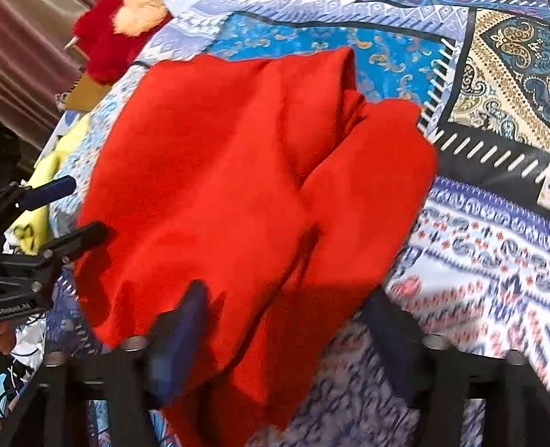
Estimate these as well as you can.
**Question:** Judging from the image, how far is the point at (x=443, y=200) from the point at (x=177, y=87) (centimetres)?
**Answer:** 19.3 cm.

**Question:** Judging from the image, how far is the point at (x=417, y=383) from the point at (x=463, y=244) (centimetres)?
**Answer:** 10.8 cm.

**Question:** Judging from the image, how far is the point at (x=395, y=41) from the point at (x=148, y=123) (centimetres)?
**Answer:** 20.9 cm.

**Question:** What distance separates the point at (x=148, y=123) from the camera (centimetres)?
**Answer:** 19.0 cm.

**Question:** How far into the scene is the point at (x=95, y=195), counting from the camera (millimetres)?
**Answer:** 201 mm.

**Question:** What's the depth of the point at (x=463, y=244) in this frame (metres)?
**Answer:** 0.142 m.

